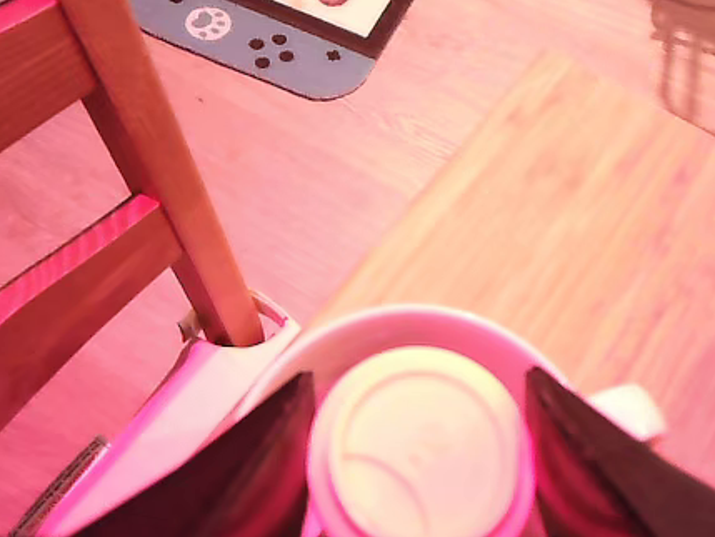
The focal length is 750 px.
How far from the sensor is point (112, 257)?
1.318 feet

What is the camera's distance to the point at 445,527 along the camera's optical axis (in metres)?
0.12

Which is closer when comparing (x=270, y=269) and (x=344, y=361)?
(x=344, y=361)

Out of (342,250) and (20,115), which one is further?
(342,250)

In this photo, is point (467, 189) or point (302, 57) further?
point (302, 57)

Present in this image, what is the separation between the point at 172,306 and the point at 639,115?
32.99 inches

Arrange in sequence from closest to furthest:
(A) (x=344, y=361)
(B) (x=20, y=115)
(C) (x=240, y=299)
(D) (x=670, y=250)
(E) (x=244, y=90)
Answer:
1. (A) (x=344, y=361)
2. (D) (x=670, y=250)
3. (B) (x=20, y=115)
4. (C) (x=240, y=299)
5. (E) (x=244, y=90)

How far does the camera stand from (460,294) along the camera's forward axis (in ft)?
0.86

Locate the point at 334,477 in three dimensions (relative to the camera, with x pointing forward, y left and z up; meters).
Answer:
(0.120, 0.004, -0.033)

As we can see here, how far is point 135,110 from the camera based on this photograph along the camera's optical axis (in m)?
0.35

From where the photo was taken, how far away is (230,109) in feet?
3.91

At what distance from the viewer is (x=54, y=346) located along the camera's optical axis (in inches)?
15.61

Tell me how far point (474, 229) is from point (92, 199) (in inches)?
38.14

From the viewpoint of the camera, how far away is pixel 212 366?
0.55 meters

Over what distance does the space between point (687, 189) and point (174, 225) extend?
26.6 centimetres

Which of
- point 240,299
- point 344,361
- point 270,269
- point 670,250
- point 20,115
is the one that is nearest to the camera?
point 344,361

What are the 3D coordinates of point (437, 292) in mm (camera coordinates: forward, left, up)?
(262, -28, -8)

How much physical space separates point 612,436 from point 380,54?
1.23 meters

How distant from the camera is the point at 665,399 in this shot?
24.7 cm

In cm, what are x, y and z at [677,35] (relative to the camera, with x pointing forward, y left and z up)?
(134.3, -58.7, 42.7)

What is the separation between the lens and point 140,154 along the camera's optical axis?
1.220ft

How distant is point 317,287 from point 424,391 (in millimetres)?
932

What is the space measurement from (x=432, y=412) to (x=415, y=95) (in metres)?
1.15
